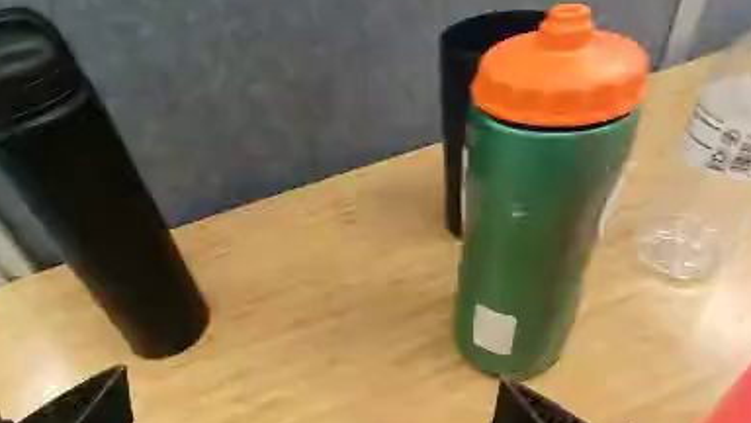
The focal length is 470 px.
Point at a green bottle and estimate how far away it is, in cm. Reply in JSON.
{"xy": [556, 89], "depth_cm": 18.6}
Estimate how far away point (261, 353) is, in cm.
37.3
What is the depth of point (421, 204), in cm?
47.4
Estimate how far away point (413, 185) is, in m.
0.500
